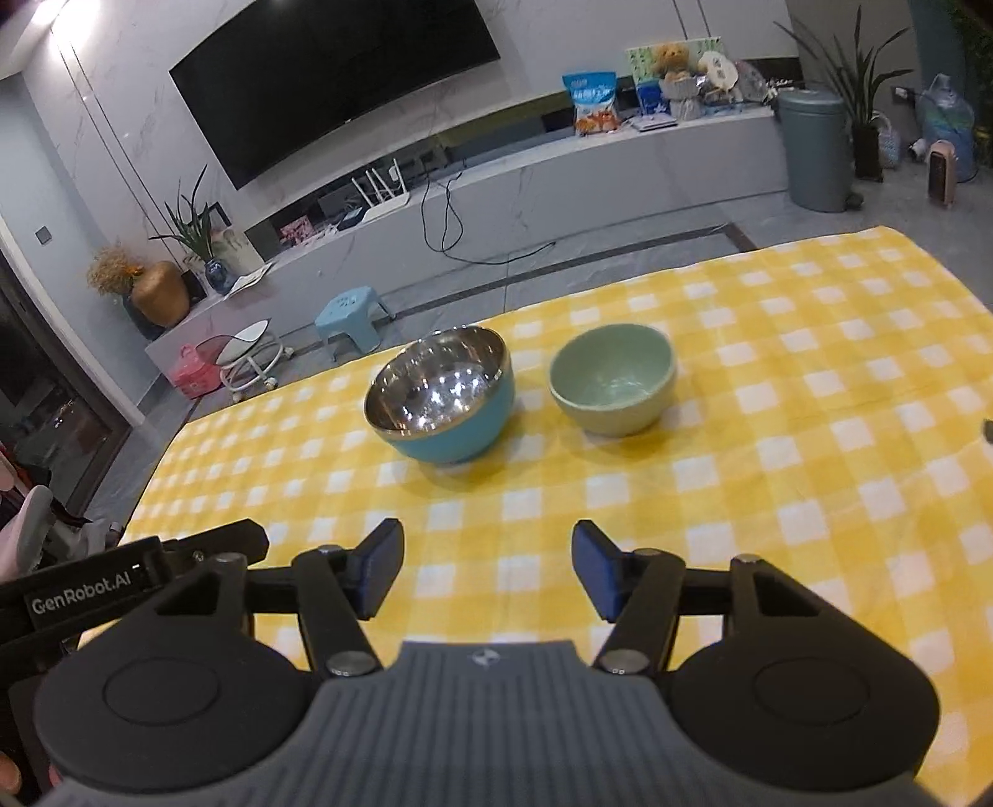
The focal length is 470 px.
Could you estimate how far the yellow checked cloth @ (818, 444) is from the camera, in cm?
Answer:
Depth: 26 centimetres.
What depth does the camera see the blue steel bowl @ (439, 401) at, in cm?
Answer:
I'd estimate 38 centimetres.
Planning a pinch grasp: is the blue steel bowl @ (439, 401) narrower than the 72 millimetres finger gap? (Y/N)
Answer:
N.
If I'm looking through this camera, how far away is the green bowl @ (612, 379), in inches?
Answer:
The camera is 14 inches from the green bowl @ (612, 379).
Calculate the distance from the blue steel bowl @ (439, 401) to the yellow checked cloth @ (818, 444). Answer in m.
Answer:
About 0.30 metres.
